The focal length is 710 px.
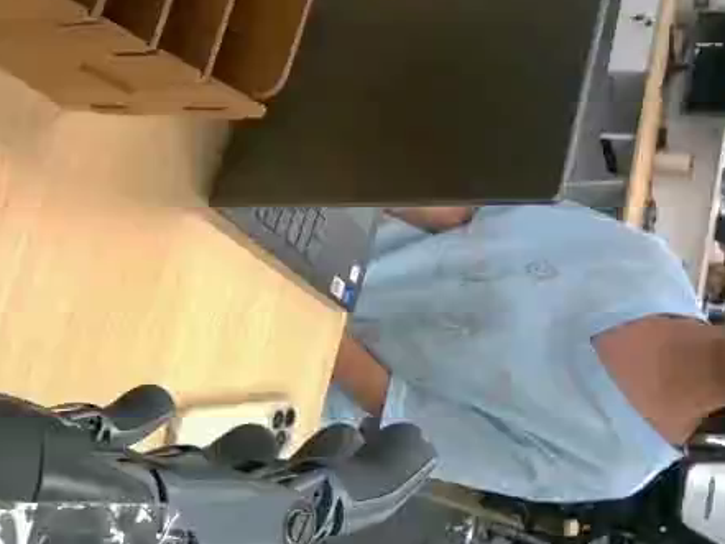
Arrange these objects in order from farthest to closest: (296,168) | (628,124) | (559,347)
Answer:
(628,124) > (559,347) > (296,168)

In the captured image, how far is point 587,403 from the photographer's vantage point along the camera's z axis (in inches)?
34.77

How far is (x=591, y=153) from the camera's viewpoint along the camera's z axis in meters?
2.93

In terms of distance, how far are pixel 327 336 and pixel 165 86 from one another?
0.42 meters

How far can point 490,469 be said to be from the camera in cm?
90.5

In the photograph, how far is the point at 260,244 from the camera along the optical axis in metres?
0.54

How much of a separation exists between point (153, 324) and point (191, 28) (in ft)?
0.72

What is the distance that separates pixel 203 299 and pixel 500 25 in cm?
26.9

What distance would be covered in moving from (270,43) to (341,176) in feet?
0.35

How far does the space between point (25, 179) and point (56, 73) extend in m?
0.07

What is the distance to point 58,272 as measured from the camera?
0.38 metres

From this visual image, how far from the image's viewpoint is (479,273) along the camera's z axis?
0.95 metres

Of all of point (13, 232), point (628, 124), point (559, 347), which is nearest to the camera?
point (13, 232)

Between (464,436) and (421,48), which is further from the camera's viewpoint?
(464,436)

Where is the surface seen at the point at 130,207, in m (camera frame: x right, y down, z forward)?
(-0.143, -0.040, 0.423)

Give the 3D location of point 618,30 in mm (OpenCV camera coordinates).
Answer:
(990, -951, 2933)

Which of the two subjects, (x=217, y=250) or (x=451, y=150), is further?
(x=217, y=250)

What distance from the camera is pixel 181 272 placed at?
0.48m

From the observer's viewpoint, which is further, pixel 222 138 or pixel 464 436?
pixel 464 436

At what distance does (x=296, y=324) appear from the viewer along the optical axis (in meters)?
0.63

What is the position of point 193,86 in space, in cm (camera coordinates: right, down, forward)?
(-7.1, -7.8, 29.0)

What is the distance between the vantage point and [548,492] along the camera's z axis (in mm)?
887

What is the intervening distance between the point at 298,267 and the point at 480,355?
403 millimetres
